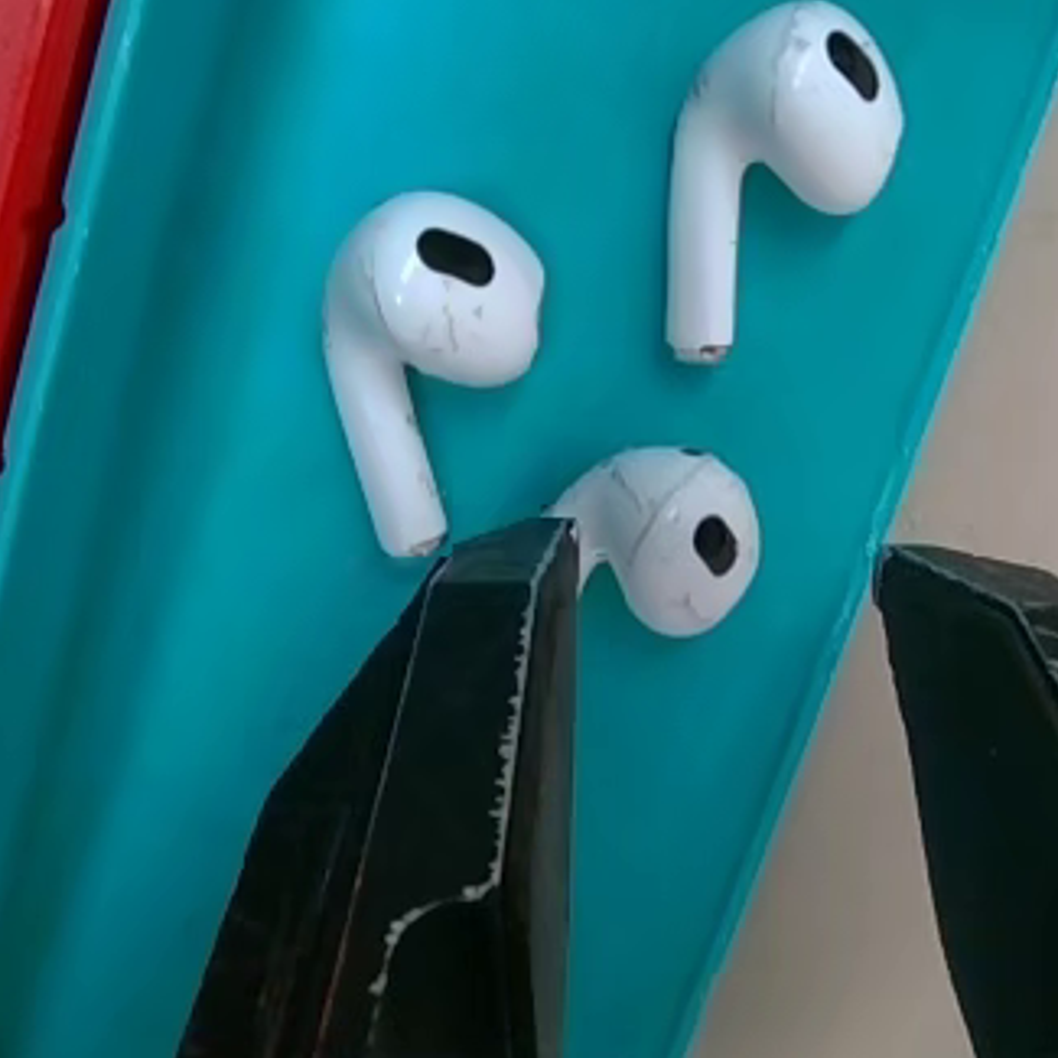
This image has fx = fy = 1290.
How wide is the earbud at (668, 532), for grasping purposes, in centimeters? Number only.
1.8

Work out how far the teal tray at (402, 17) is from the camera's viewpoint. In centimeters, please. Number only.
10.6

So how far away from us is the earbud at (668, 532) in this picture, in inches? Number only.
4.4

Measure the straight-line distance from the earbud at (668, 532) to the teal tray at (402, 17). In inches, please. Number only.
1.9

